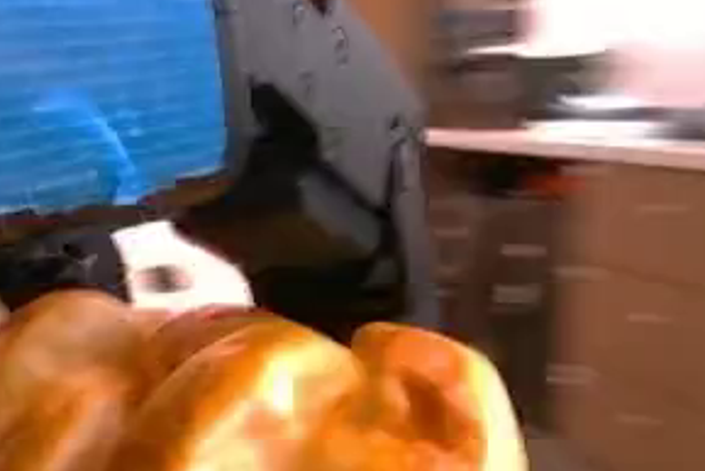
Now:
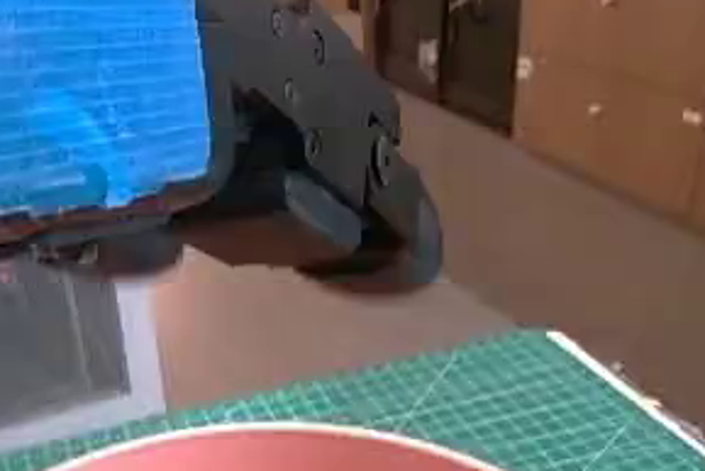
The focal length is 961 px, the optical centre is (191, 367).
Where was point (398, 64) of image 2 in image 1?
hidden
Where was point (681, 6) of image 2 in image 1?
out of view
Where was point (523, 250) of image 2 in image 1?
out of view
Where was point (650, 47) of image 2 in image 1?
[687, 367]
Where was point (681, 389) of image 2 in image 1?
out of view
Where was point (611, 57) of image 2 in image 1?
[649, 373]
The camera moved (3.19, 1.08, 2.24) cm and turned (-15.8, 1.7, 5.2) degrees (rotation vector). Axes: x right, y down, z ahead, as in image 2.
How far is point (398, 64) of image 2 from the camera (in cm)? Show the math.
Match in image 1: hidden, so can't triangulate
Depth ≈ 337.4 cm
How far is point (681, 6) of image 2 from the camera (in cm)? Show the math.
Match in image 1: out of view, so can't triangulate
Depth ≈ 220.0 cm
